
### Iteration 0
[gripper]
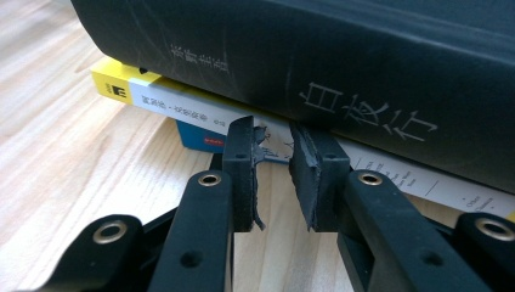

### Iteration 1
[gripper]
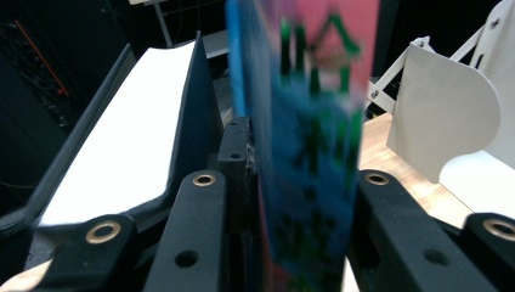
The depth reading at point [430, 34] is 117.5 cm.
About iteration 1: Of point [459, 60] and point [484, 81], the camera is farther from point [459, 60].
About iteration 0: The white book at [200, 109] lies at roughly 11.5 cm from the camera.
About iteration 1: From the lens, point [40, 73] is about 140.0 cm away.
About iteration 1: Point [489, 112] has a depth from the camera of 20.4 cm.
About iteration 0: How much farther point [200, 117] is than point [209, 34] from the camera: 4.4 cm.
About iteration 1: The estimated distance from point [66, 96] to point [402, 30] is 185.7 cm.
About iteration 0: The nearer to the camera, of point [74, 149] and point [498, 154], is point [498, 154].
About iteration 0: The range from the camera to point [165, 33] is 7.9 cm.
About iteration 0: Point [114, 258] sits 5.2 cm from the camera.
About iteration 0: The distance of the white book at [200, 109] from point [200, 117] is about 0.4 cm.
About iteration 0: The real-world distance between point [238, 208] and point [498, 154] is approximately 7.1 cm.
